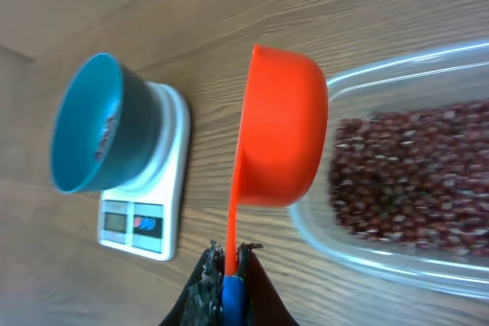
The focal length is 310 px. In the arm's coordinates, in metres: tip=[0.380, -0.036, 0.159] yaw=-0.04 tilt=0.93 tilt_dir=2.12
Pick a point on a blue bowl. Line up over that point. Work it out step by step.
Blue bowl: at (103, 157)
Where the gripper would land: (344, 260)
Gap right in the image ≈ -0.221 m
Gap up in the image ≈ 0.089 m
Image right, in the arm's axes = (cos(yaw), sin(yaw)) = (cos(-0.04), sin(-0.04)) = (0.999, -0.040)
Image up, in the arm's axes = (-sin(yaw), cos(yaw)) = (0.040, 0.999)
Move = gap right × image right + gap up × image up = -0.221 × (0.999, -0.040) + 0.089 × (0.040, 0.999) = (-0.217, 0.098) m
Target = tip + move = (0.380, -0.036) + (-0.217, 0.098) = (0.163, 0.062) m
Distance to move = √((-0.217)² + 0.098²) = 0.238 m
Lined up before the move (within 0.02 m)? 0.238 ≥ 0.02, so no
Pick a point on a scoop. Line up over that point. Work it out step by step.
Scoop: at (284, 118)
Where the gripper would land: (344, 260)
Gap right in the image ≈ 0.016 m, ignoring height (the point only appears left of the landing spot because of the viewpoint)
Gap up in the image ≈ 0.046 m
Image right, in the arm's axes = (cos(yaw), sin(yaw)) = (cos(-0.04), sin(-0.04)) = (0.999, -0.040)
Image up, in the arm's axes = (-sin(yaw), cos(yaw)) = (0.040, 0.999)
Move = gap right × image right + gap up × image up = 0.016 × (0.999, -0.040) + 0.046 × (0.040, 0.999) = (0.018, 0.045) m
Target = tip + move = (0.380, -0.036) + (0.018, 0.045) = (0.398, 0.009) m
Distance to move = √(0.018² + 0.045²) = 0.048 m
Lined up before the move (within 0.02 m)? 0.048 ≥ 0.02, so no
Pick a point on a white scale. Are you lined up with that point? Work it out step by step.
White scale: at (141, 204)
Where the gripper would land: (344, 260)
Gap right in the image ≈ -0.265 m
Gap up in the image ≈ 0.056 m
Image right, in the arm's axes = (cos(yaw), sin(yaw)) = (cos(-0.04), sin(-0.04)) = (0.999, -0.040)
Image up, in the arm's axes = (-sin(yaw), cos(yaw)) = (0.040, 0.999)
Move = gap right × image right + gap up × image up = -0.265 × (0.999, -0.040) + 0.056 × (0.040, 0.999) = (-0.262, 0.067) m
Target = tip + move = (0.380, -0.036) + (-0.262, 0.067) = (0.118, 0.031) m
Distance to move = √((-0.262)² + 0.067²) = 0.270 m
Lined up (within 0.02 m)? 0.270 ≥ 0.02, so no
